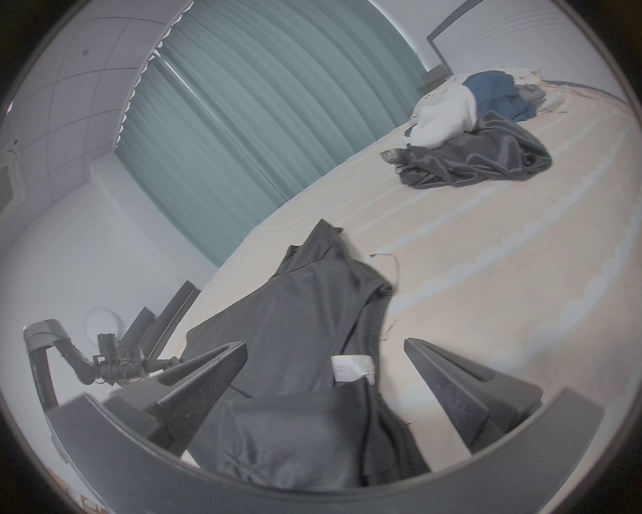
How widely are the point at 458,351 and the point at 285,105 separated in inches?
67.03

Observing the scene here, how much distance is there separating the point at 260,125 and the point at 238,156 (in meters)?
0.36

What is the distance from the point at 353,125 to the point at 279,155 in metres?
0.68

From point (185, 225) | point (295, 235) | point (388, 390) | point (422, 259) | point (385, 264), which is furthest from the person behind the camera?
point (185, 225)

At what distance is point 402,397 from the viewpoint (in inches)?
3.43

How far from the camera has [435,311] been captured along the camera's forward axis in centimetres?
11.5

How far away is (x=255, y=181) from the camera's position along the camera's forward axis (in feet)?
5.11

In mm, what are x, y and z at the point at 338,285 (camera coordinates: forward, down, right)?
(195, 32, 20)

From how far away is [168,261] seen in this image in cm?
181.6

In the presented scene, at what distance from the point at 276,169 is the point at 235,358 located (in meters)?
1.68

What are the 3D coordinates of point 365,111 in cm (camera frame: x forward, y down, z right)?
(110.3, -115.2, 36.1)

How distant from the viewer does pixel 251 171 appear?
1498mm

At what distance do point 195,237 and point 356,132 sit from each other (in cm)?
232.0

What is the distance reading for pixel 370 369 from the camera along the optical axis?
0.11 metres

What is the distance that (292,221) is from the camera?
2.128 ft

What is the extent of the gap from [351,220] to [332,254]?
0.346ft

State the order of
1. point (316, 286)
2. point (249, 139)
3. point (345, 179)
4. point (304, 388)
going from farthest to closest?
point (249, 139) → point (345, 179) → point (316, 286) → point (304, 388)

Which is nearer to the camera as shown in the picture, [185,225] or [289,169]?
[289,169]

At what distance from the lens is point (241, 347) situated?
0.266ft

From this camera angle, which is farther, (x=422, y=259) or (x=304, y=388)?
(x=422, y=259)

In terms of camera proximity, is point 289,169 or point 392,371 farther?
point 289,169

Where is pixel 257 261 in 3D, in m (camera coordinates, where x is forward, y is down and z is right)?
(0.549, 0.015, -0.206)

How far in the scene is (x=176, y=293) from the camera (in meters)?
1.78
